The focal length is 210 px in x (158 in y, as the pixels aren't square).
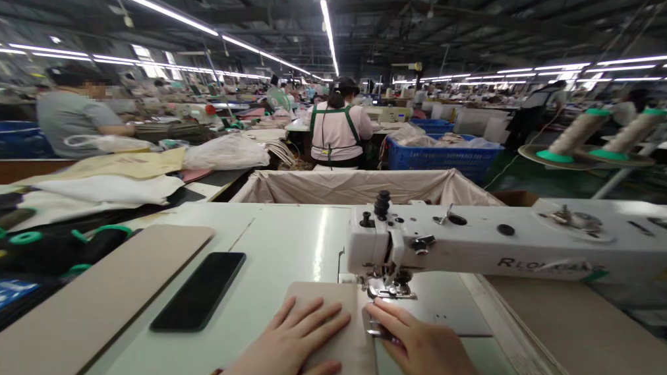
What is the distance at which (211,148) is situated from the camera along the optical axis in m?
0.951

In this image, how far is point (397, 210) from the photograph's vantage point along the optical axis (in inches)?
11.35

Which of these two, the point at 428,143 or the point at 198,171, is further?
the point at 428,143

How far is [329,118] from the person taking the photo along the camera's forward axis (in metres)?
1.286

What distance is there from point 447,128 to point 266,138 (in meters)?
1.921

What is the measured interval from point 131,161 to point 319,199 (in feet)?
2.560

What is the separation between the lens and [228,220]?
0.572 metres

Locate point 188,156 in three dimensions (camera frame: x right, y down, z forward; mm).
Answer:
(-588, -172, 892)

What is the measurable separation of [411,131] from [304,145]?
48.41 inches

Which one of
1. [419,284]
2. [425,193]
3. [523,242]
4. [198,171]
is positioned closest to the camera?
[523,242]

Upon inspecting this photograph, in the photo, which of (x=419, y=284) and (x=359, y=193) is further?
(x=359, y=193)

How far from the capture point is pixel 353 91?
1278 mm

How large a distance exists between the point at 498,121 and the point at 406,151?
11.981 ft

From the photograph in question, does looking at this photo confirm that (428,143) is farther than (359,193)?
Yes

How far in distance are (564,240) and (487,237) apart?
89mm

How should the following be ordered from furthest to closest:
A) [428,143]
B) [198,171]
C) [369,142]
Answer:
1. [369,142]
2. [428,143]
3. [198,171]

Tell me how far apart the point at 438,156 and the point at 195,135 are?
4.664 feet

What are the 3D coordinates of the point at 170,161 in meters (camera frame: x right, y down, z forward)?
(-0.683, -0.147, 0.928)

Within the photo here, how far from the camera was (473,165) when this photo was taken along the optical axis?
1.345 m

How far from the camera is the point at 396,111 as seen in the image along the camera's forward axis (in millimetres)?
1635

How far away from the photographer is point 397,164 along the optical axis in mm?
1398

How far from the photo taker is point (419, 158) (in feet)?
4.323

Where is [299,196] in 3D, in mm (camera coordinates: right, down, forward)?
(-159, 54, 1026)
